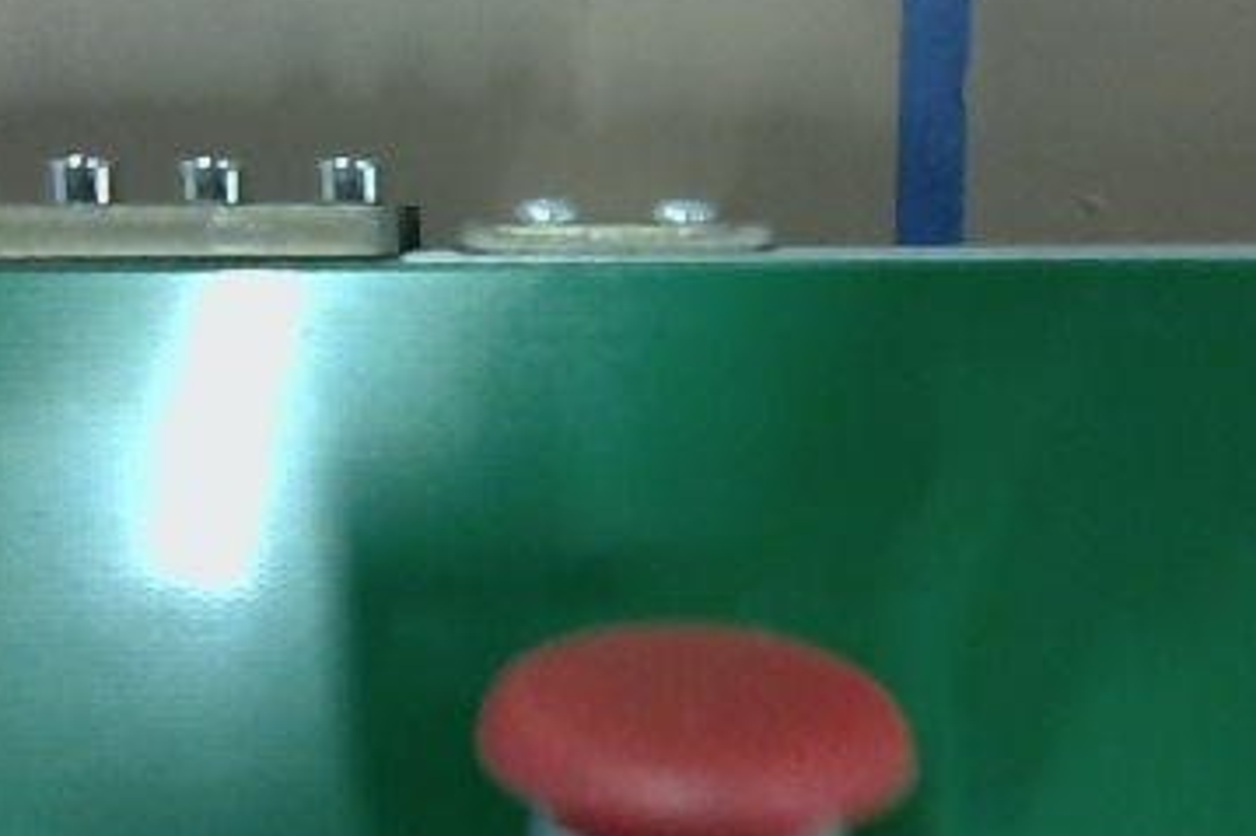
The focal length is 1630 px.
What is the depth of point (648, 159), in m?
0.234
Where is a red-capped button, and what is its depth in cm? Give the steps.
Position in the image: (676, 736)
Opposite edges: (481, 738), (911, 738)
Apparent size = 911 - 481 = 430 px
Actual size ~ 4.0 cm
Depth = focal length * actual size / apparent size = 1630 * 4.0 / 430 = 15.2 cm
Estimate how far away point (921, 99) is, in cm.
23.2
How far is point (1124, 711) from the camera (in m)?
0.179
